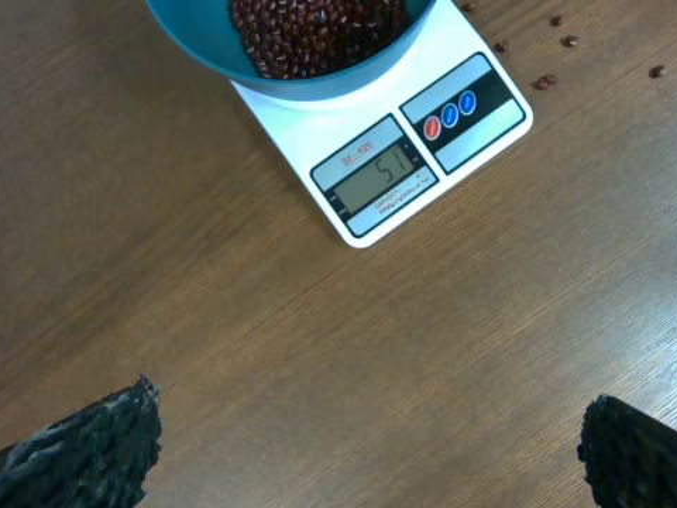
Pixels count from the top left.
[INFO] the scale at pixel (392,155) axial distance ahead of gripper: 0.231 meters
